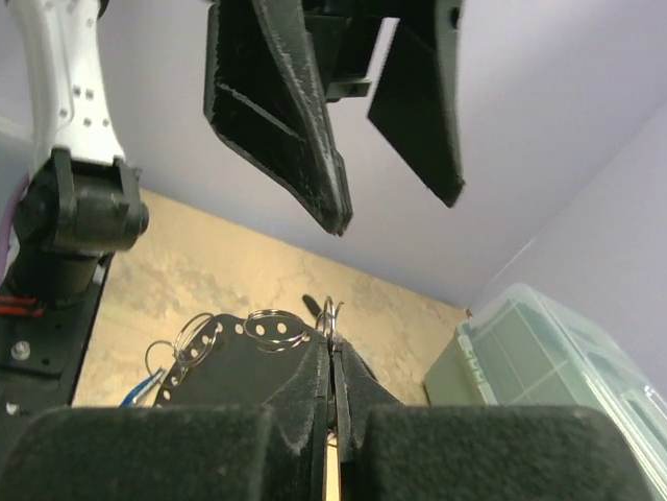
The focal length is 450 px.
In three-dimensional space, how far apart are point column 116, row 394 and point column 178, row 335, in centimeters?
9.9 centimeters
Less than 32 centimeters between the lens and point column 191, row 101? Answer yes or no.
No
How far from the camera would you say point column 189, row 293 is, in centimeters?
55.0 centimeters
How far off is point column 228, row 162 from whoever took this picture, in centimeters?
69.6 centimeters
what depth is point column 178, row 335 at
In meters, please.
0.489 meters
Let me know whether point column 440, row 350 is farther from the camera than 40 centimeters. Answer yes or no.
Yes
